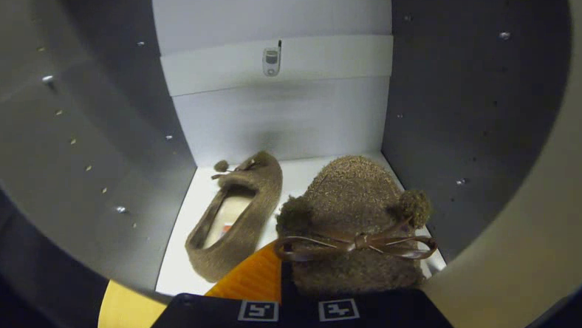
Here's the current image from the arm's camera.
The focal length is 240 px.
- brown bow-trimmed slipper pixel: column 351, row 206
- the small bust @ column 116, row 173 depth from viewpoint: Not in frame.
